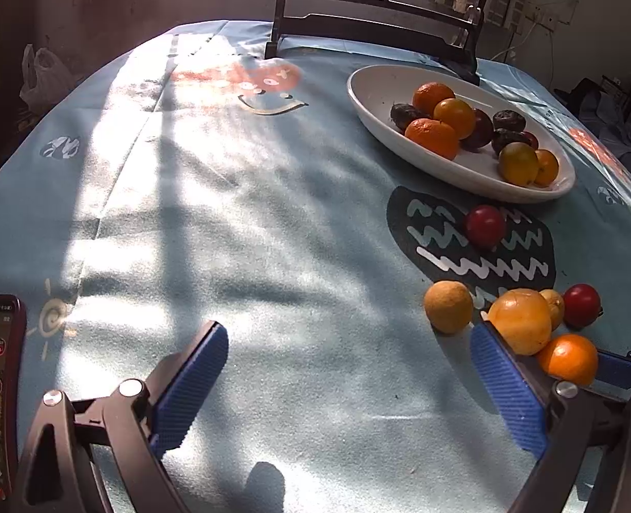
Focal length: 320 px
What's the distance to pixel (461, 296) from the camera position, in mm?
147
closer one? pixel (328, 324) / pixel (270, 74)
pixel (328, 324)
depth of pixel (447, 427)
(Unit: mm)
125
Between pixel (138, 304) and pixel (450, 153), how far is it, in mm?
238
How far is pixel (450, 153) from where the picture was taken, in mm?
222
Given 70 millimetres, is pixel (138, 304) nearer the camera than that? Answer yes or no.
no
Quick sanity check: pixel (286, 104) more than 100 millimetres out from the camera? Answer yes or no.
yes
